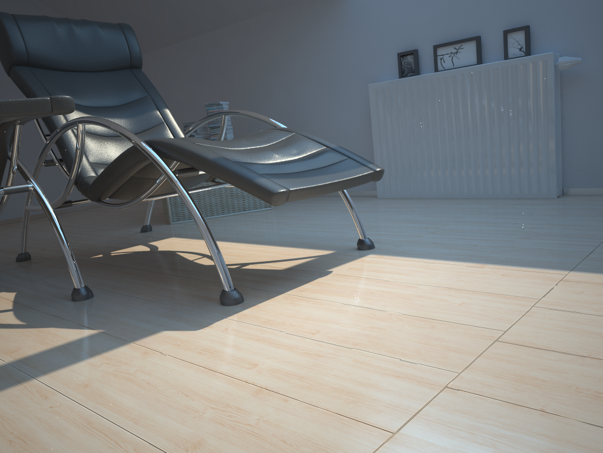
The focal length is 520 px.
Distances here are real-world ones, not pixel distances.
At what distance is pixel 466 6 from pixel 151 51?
3.37 m

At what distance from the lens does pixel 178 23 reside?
15.4 ft

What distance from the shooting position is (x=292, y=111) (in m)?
4.27

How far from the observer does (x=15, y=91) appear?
475cm

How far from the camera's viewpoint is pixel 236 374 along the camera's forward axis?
1.16 metres

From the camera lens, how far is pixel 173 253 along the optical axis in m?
2.58

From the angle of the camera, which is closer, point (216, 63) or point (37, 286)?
point (37, 286)

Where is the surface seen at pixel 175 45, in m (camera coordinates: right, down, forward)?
(-1.23, -1.77, 5.09)

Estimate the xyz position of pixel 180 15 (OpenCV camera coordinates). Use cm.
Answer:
(-106, -184, 455)

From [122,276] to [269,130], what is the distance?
0.88 meters

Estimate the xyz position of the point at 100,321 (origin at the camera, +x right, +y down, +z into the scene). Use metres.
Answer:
(-0.63, 0.30, 1.63)

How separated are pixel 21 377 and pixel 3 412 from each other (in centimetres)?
18

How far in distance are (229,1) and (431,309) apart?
356 cm

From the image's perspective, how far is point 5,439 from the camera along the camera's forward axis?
99 centimetres

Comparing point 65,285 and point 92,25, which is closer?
point 65,285

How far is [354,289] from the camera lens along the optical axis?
1.68 metres

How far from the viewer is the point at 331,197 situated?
412cm

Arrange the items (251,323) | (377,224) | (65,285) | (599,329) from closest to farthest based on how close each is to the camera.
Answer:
(599,329)
(251,323)
(65,285)
(377,224)

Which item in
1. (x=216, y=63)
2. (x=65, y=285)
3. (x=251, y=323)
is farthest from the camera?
(x=216, y=63)

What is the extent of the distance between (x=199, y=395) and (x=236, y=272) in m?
1.01

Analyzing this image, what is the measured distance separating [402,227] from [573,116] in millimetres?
1227

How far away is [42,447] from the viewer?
3.11ft

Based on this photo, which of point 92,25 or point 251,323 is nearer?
point 251,323
